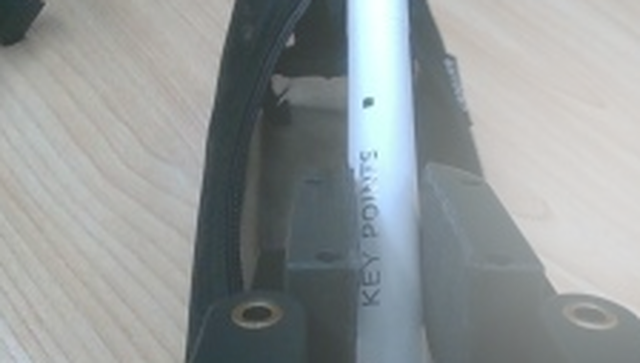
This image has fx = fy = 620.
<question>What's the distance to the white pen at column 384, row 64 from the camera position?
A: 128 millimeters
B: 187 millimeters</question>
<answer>A: 128 millimeters</answer>
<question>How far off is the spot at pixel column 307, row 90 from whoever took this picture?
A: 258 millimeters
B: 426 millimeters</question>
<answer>A: 258 millimeters</answer>
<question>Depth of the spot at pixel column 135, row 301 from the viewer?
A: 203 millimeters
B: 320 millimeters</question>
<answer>A: 203 millimeters</answer>
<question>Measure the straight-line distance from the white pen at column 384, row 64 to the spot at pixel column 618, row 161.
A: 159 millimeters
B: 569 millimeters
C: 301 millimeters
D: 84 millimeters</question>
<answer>A: 159 millimeters</answer>
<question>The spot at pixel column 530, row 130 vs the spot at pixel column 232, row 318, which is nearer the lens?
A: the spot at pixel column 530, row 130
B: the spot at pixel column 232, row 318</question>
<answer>B: the spot at pixel column 232, row 318</answer>
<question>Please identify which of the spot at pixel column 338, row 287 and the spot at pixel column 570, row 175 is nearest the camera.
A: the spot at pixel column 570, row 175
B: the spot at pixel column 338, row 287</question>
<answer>B: the spot at pixel column 338, row 287</answer>
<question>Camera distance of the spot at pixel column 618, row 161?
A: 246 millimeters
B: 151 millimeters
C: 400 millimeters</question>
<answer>A: 246 millimeters</answer>
